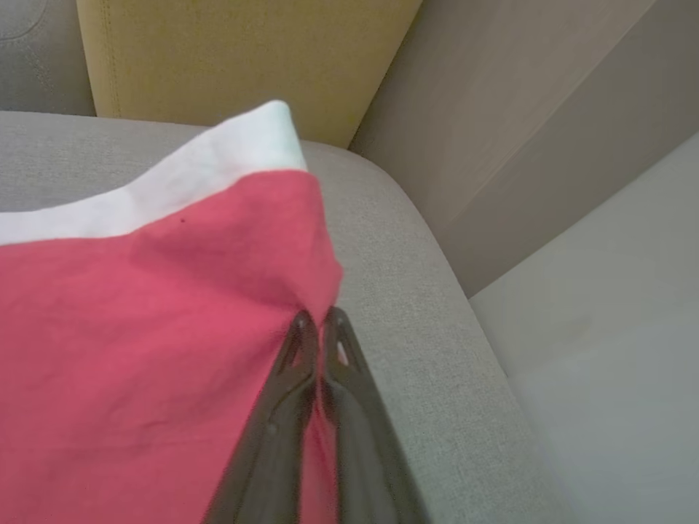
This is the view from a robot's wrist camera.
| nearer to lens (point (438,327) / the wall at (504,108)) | point (438,327) |
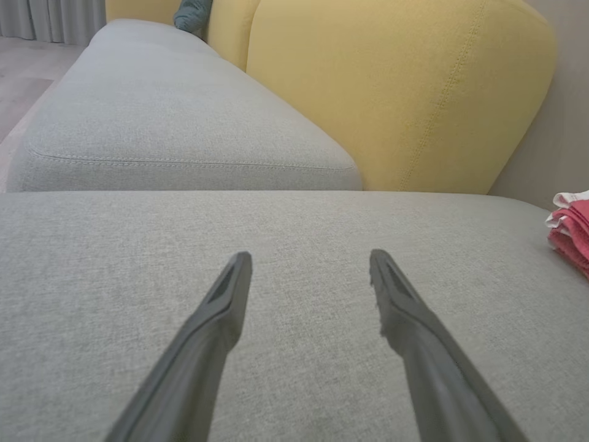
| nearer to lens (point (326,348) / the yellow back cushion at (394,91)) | point (326,348) |
